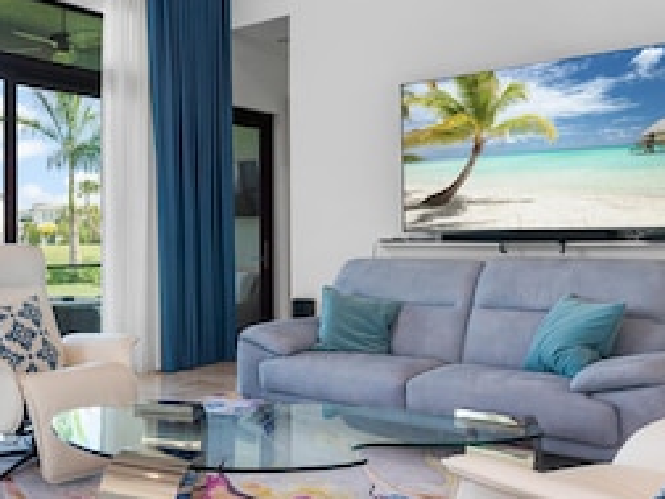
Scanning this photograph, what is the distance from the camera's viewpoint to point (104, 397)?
3211 mm

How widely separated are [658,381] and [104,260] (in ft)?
11.3

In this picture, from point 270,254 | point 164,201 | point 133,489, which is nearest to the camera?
point 133,489

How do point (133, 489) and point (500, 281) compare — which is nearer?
point (133, 489)

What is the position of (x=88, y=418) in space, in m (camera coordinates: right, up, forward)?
(-0.84, -0.58, 2.71)

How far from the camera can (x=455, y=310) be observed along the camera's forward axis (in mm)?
4383

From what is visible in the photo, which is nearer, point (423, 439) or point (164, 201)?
point (423, 439)

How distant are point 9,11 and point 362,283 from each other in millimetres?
2835

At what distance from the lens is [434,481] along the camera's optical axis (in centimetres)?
335

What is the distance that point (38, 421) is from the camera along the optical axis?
2982 millimetres

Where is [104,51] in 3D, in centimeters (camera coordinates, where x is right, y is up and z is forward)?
(-157, 136, 534)

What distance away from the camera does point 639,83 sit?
4.44m

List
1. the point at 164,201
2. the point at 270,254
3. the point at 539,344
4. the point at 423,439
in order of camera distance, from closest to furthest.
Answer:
the point at 423,439 < the point at 539,344 < the point at 164,201 < the point at 270,254

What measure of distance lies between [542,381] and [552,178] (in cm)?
152

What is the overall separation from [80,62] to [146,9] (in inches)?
23.6

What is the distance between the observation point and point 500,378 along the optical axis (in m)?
3.59

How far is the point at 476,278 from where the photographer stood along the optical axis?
14.6 feet

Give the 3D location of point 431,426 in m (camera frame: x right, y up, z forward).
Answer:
(0.30, -0.57, 2.75)

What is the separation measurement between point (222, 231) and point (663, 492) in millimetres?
4770

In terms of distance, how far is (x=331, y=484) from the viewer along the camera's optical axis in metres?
3.23

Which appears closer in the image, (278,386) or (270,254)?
(278,386)

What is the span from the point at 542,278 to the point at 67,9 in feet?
11.5

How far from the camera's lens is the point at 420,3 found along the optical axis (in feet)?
17.4
